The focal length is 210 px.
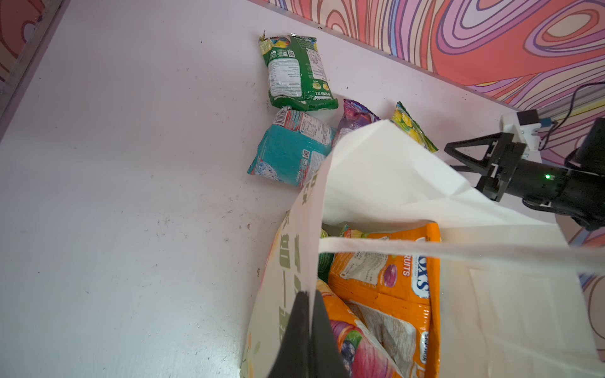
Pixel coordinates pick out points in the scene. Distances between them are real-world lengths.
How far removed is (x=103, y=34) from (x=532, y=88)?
0.990 m

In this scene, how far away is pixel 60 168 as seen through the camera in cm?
26.5

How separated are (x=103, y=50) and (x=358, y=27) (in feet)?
1.589

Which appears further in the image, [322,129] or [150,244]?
[322,129]

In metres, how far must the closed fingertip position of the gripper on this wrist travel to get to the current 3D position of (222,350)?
0.256

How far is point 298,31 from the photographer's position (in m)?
0.438

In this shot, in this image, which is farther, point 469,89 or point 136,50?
point 469,89

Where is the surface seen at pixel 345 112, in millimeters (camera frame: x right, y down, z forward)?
(79, -125, 388)

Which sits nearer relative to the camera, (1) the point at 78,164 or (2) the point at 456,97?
(1) the point at 78,164

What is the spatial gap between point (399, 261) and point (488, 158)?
0.922 feet

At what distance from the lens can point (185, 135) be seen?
0.320 meters

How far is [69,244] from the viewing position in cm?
25.1

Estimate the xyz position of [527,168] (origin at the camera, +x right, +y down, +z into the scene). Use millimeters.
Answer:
(345, -25, 323)

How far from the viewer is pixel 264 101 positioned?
376 millimetres

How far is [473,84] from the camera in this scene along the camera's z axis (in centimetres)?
60.7

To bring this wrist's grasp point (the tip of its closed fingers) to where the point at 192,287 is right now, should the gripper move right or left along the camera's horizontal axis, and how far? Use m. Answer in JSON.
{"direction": "left", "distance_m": 0.146}

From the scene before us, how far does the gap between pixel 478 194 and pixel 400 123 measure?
1.014 ft

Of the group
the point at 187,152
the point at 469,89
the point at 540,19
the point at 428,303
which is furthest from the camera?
the point at 469,89

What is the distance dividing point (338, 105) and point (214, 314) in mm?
390

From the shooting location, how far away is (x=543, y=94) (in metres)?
0.612

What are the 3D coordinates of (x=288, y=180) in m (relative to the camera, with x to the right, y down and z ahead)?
(-0.022, -0.008, 0.318)

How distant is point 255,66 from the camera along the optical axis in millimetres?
386

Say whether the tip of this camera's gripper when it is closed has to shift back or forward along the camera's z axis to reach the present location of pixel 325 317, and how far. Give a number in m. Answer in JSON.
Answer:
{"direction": "back", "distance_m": 0.018}

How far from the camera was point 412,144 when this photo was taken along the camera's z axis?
0.374 ft

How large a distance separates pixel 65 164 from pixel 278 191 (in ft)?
0.900

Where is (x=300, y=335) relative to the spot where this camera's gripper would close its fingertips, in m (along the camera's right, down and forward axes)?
(-0.001, -0.005, -0.026)

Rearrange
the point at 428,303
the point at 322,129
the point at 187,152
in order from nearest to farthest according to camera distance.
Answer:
1. the point at 428,303
2. the point at 187,152
3. the point at 322,129
